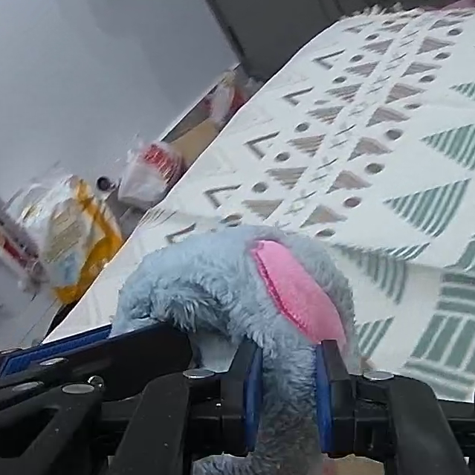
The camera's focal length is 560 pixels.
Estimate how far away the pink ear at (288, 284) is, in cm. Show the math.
True size ≈ 3.4 cm
Edges: (255, 244), (334, 339)
Size in pixels = √((334 − 255)² + (339 − 244)²) = 124 px
Distance = focal length × true size / size in pixels = 560 × 3.4 / 124 = 15.4 cm
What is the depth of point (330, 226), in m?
0.504
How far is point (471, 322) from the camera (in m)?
0.361
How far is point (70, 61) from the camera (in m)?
1.410
